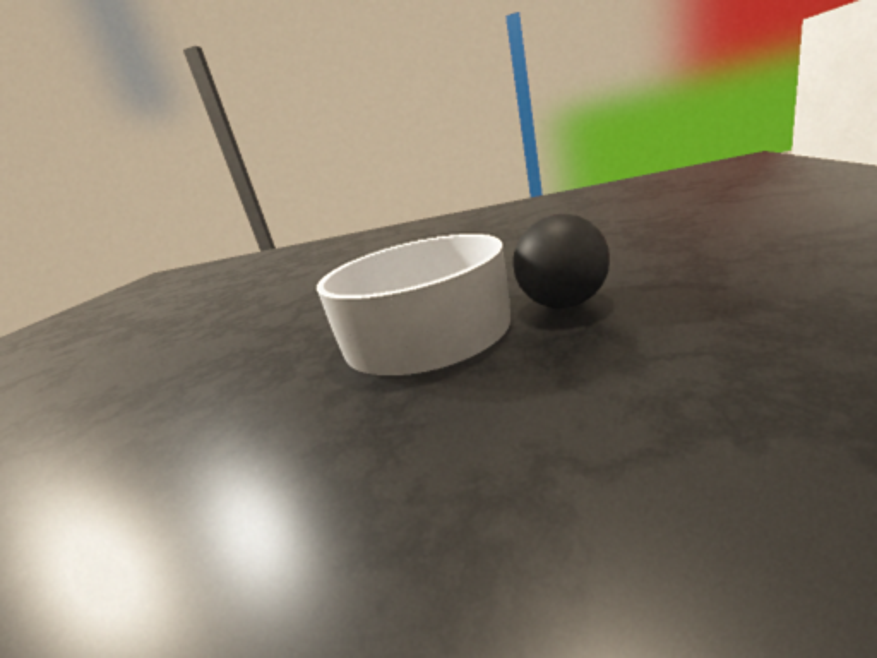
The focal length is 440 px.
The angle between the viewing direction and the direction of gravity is 67 deg.
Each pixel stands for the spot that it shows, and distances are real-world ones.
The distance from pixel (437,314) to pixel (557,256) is 8.8 cm.
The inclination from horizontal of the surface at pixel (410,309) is 89 deg.
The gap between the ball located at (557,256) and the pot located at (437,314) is 0.6 cm.
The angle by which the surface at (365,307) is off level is 90 deg.
